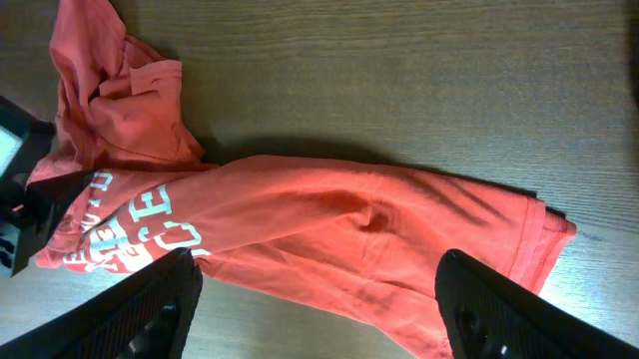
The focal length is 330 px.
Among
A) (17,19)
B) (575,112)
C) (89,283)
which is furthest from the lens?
(89,283)

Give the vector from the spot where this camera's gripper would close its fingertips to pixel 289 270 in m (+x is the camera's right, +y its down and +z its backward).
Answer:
(-0.030, 0.068, -0.265)

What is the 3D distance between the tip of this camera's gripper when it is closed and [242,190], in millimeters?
218

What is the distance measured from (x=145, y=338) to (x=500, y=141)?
12.03 inches

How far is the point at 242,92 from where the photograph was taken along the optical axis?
1.045ft

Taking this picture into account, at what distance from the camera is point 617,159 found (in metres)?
0.278

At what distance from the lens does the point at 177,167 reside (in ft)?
1.089

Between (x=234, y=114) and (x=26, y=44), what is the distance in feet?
0.793

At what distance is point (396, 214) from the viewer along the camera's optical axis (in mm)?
318

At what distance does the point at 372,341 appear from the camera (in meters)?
0.379

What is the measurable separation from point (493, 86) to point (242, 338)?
1.320 feet

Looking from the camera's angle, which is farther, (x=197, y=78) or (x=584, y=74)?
(x=197, y=78)

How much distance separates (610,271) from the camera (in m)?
0.307

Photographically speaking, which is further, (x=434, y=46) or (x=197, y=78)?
(x=197, y=78)

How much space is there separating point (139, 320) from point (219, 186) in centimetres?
24.1

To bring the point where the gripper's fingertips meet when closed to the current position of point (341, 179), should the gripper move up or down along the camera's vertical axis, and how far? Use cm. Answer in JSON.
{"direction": "up", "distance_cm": 3.4}

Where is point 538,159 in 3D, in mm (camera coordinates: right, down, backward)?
(200, -17, -289)

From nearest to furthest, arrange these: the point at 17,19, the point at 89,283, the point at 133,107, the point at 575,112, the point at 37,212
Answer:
1. the point at 37,212
2. the point at 575,112
3. the point at 133,107
4. the point at 17,19
5. the point at 89,283

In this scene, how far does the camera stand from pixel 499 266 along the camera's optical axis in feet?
1.040

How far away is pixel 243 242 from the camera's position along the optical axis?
337 millimetres

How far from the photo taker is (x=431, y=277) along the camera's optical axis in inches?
12.98

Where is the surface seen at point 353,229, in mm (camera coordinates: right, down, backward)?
(37, 52, -326)

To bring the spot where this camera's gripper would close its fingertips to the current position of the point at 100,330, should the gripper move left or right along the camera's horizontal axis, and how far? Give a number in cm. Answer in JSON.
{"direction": "left", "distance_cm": 3.8}

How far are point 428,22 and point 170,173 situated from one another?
278 mm

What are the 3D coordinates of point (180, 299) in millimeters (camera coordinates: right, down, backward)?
(-37, 33, -86)

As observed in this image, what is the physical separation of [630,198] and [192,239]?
0.413m

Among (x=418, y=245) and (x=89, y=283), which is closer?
(x=418, y=245)
